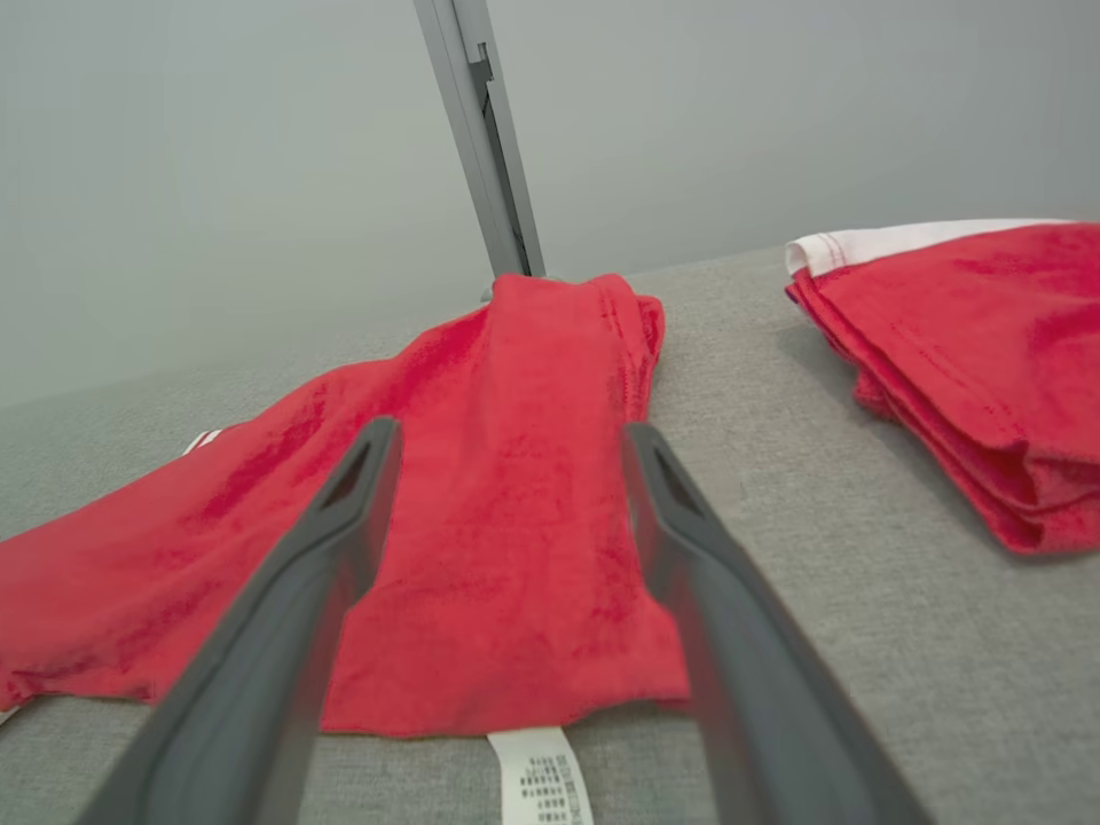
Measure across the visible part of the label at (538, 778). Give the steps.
Actual size ~ 2.2 cm
Opposite edges: (502, 785), (580, 772)
Apparent size = sqrt((580 - 502)**2 + (785 - 772)**2) = 79 px
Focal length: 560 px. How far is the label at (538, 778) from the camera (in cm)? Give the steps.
Depth = focal length * actual size / apparent size = 560 * 2.2 / 79 = 15.6 cm
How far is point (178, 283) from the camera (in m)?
0.739
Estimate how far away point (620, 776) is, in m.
0.148
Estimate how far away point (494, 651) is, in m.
0.163
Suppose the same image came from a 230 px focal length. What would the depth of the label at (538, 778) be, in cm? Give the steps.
Depth = focal length * actual size / apparent size = 230 * 2.2 / 79 = 6.4 cm
